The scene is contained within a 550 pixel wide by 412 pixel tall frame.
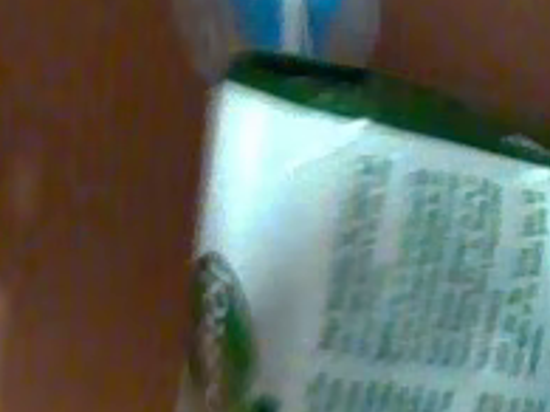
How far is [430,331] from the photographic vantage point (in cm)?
7.9

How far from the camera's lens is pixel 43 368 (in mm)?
129

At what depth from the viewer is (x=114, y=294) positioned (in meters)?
0.13

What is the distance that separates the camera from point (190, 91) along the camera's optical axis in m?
0.12

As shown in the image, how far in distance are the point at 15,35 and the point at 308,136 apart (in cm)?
6.2

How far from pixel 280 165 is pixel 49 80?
5.8 cm

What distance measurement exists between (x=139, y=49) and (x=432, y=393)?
6.2cm

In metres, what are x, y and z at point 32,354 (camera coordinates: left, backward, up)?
(0.033, -0.128, -0.021)

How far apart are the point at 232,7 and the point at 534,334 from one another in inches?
1.79

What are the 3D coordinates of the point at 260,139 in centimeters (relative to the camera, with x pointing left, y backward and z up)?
(0.1, -7.3, 0.5)

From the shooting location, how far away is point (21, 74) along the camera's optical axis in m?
0.12

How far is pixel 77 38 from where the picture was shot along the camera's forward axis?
0.12 m

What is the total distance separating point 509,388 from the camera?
0.272ft

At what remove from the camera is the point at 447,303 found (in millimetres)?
78

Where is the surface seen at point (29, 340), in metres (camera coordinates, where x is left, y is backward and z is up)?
(0.034, -0.128, -0.019)

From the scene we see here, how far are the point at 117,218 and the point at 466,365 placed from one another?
0.06m

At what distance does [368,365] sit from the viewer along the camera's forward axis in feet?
0.26
